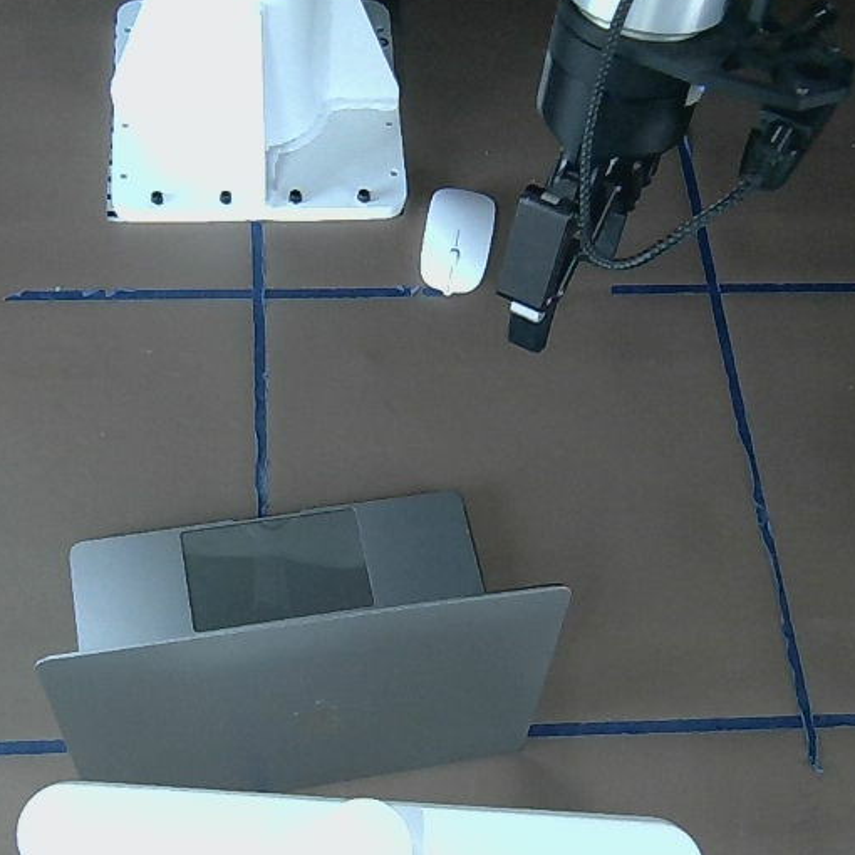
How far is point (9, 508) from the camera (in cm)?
90.2
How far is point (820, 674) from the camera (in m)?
0.877
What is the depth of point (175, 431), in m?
0.936
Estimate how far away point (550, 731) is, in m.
0.845
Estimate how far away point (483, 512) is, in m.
0.920
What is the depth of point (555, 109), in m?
0.547
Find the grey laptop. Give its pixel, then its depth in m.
(342, 646), 0.664 m
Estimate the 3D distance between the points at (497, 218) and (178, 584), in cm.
45.1
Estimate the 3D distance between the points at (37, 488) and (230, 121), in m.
0.371
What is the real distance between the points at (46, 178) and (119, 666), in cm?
58.6
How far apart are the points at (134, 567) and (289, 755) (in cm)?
21.0
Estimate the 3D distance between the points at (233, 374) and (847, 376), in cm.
52.3
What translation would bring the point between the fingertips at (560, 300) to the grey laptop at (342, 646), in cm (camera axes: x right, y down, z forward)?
-12.4, 19.6, 0.6
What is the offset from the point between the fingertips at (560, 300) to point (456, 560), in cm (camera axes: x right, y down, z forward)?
-3.7, 14.0, 23.0
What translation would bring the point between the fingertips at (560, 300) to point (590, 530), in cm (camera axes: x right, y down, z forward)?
7.3, 11.5, 26.1
